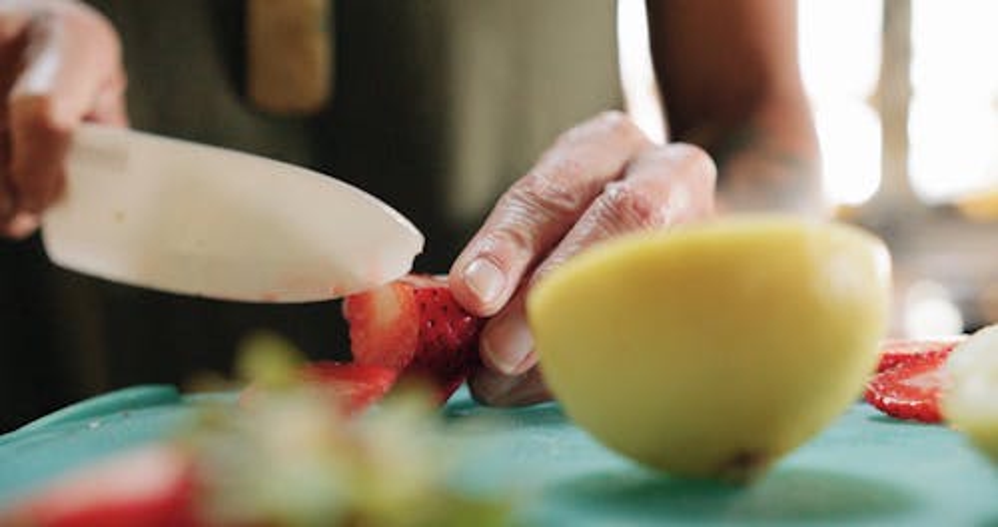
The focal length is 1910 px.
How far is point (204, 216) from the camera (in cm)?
52.0
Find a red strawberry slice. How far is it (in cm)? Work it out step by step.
Pixel: (416, 332)
Edge pixels: (344, 302), (478, 358)
Apparent size = sqrt((478 - 344)**2 + (358 - 302)**2) = 145 px
Physical size ~ 4.1 cm
Depth = focal length * physical size / apparent size = 1910 * 4.1 / 145 = 54.0 cm
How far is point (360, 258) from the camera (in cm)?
52.3
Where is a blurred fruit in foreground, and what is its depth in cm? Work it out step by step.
Pixel: (715, 340)
Edge pixels: (543, 368), (887, 308)
Apparent size = sqrt((887 - 543)**2 + (368 - 308)**2) = 349 px
Physical size ~ 7.1 cm
Depth = focal length * physical size / apparent size = 1910 * 7.1 / 349 = 38.9 cm
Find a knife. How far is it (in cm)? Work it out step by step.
Pixel: (218, 224)
Edge pixels: (54, 204), (418, 252)
Apparent size = sqrt((418 - 54)**2 + (252 - 204)**2) = 367 px
Physical size ~ 10.0 cm
Depth = focal length * physical size / apparent size = 1910 * 10.0 / 367 = 52.0 cm
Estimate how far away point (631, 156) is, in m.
0.627
